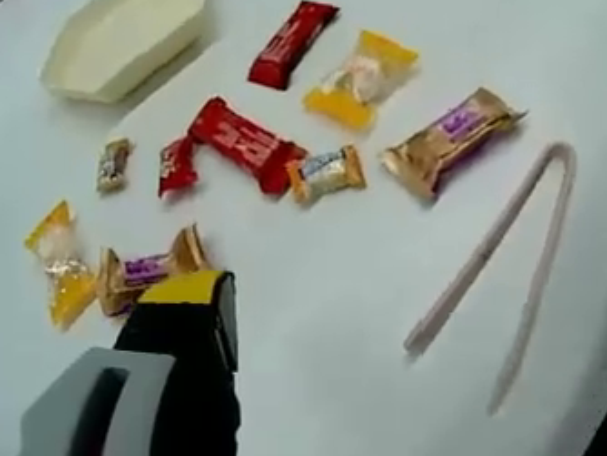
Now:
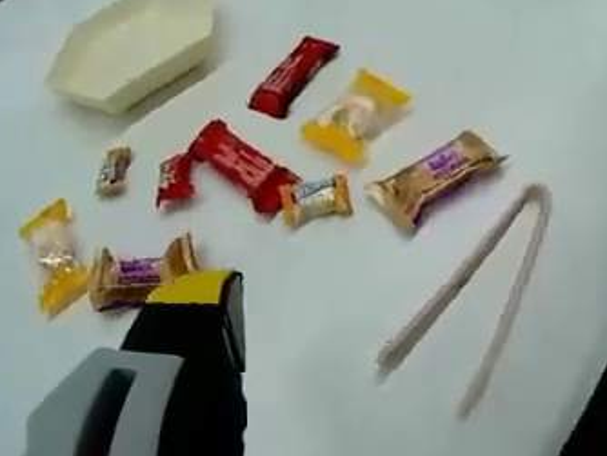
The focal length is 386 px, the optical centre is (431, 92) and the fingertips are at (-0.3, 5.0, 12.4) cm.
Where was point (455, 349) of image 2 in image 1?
[485, 328]
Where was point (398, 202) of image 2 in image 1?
[414, 169]
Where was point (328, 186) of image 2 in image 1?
[337, 158]
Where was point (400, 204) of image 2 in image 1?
[416, 171]
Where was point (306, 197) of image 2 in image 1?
[314, 172]
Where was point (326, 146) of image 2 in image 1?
[332, 114]
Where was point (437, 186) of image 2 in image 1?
[454, 150]
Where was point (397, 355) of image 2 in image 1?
[424, 338]
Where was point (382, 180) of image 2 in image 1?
[395, 147]
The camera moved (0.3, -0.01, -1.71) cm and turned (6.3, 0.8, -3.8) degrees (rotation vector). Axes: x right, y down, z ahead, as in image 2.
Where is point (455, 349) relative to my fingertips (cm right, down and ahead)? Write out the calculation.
Match in image 1: (485, 328)
Lens distortion: too large to triangulate
Depth ~ 16.0 cm
Right of the camera ~ 1.2 cm
Down from the camera ~ 12.8 cm
From the fingertips = (right, down, depth) - fingertips = (1.2, 12.8, 16.0) - (-0.3, 5.0, 12.4) = (1.5, 7.8, 3.6) cm
Is that point where the fingertips would close? no
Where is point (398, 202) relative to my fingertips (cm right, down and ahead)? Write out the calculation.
Match in image 1: (414, 169)
Lens distortion: too large to triangulate
Depth ~ 21.7 cm
Right of the camera ~ -1.9 cm
Down from the camera ~ 6.4 cm
From the fingertips = (right, down, depth) - fingertips = (-1.9, 6.4, 21.7) - (-0.3, 5.0, 12.4) = (-1.6, 1.4, 9.3) cm
Is that point where the fingertips would close? no
